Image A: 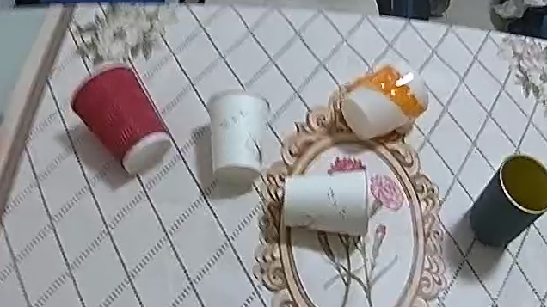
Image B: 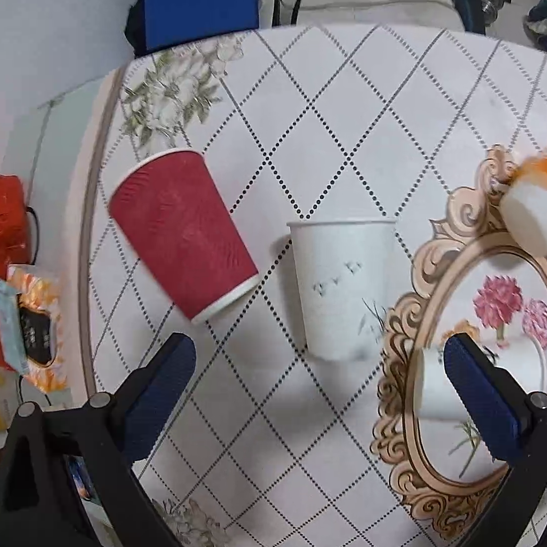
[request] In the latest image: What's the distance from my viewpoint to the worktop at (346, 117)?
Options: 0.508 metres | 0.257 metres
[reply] 0.257 metres
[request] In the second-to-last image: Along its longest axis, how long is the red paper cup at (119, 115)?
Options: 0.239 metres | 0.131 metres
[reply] 0.131 metres
